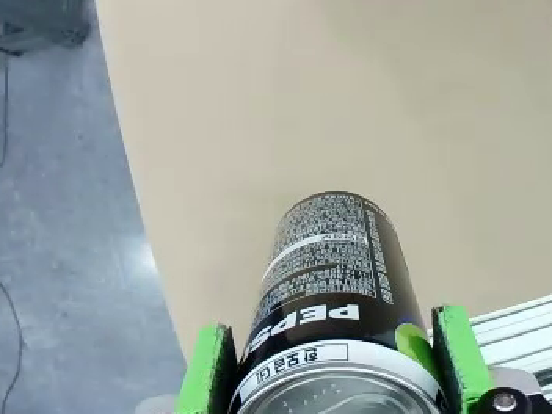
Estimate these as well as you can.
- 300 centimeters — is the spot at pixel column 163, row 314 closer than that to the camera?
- Yes.
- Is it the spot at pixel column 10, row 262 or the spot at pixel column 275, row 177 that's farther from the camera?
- The spot at pixel column 10, row 262.
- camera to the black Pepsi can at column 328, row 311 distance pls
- 13.8 centimeters.
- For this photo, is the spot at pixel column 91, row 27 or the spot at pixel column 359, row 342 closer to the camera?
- The spot at pixel column 359, row 342.
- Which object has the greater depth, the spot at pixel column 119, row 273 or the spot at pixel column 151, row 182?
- The spot at pixel column 119, row 273.
